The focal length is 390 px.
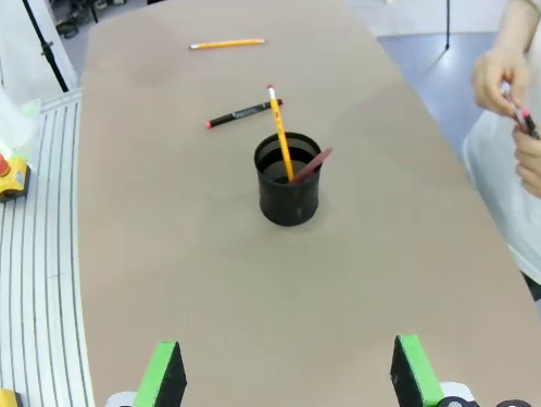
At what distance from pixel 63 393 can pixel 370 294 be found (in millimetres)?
519

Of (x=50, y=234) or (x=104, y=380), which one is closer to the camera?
(x=104, y=380)

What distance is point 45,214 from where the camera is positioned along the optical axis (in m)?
0.732

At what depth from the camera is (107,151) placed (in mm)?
628

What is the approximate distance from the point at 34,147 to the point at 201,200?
554 mm

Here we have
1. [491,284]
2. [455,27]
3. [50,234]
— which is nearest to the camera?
[491,284]

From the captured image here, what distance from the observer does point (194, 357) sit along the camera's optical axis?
448 mm

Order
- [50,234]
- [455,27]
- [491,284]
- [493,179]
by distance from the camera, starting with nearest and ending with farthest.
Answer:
[491,284]
[493,179]
[50,234]
[455,27]

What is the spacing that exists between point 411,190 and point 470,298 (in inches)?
7.05

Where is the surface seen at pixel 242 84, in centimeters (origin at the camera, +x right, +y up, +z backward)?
(-5.0, 21.5, -69.1)

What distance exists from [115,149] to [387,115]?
45.9 cm

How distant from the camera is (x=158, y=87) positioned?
2.305 feet

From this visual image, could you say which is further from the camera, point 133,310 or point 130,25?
point 130,25

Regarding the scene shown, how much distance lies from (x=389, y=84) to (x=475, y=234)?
0.318 meters

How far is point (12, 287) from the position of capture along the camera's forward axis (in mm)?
647

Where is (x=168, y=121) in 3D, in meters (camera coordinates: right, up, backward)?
(-0.173, 0.141, -0.653)

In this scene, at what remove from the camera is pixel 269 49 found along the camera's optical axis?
744mm

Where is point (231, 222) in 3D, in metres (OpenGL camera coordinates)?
(-0.053, -0.026, -0.543)

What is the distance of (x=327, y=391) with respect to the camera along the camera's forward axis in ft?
1.374

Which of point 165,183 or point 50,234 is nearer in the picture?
point 165,183

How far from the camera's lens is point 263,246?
522mm

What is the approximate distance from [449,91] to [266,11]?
1572 millimetres

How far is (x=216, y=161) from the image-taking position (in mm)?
600
